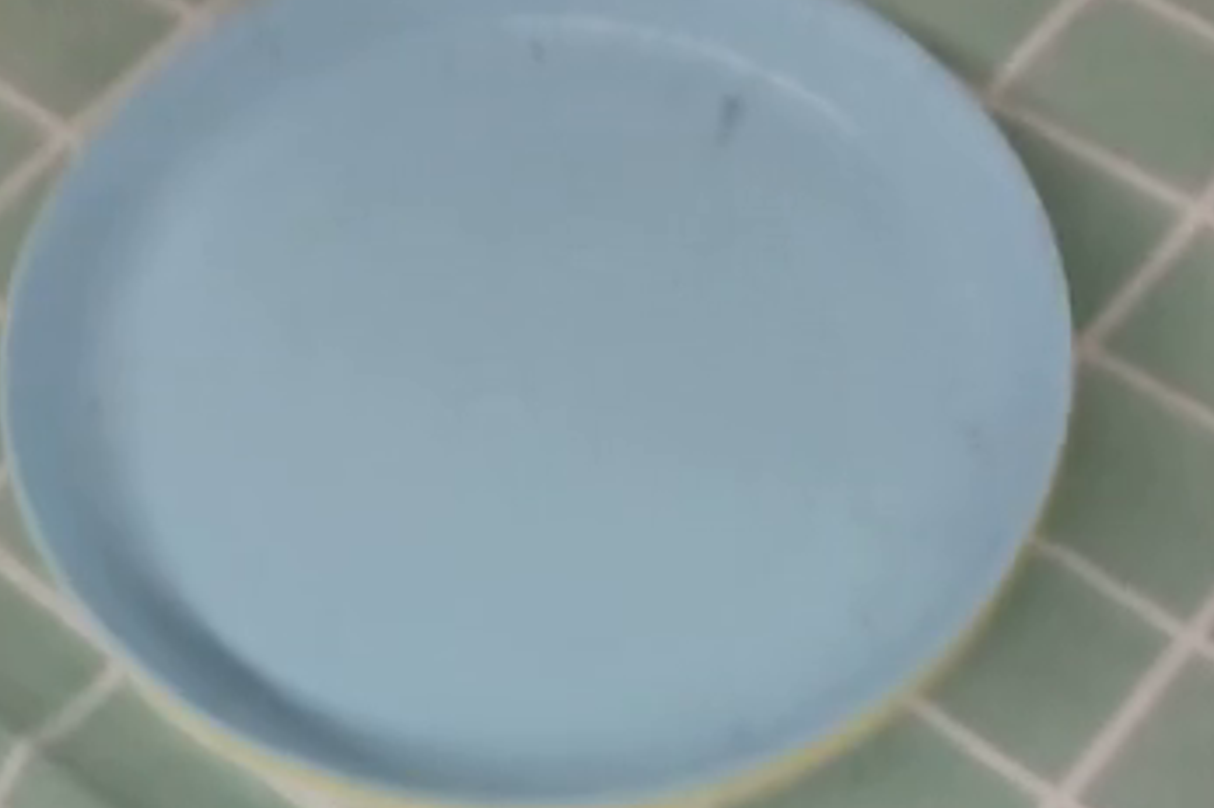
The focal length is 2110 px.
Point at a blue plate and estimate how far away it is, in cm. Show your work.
Position in the image: (544, 355)
Endpoints: (1, 381), (1072, 381)
Size in pixels = 1072 - 1 = 1071 px
Actual size ≈ 19.1 cm
Distance = focal length · actual size / size in pixels = 2110 · 19.1 / 1071 = 37.6 cm
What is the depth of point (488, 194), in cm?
41.4
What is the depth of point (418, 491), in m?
0.386
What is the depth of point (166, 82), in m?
0.413
